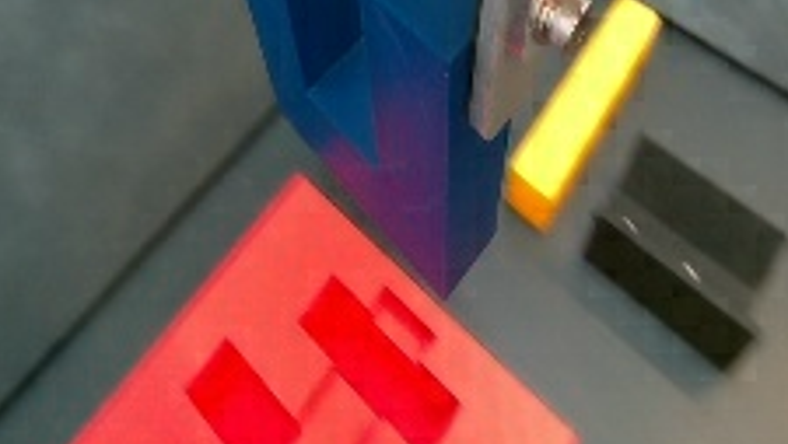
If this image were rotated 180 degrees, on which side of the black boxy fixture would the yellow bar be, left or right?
right
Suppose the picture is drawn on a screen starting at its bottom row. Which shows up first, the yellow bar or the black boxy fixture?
the black boxy fixture
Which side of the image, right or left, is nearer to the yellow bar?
right
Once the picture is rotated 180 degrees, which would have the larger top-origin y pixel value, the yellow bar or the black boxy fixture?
the yellow bar
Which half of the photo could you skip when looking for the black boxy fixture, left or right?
left
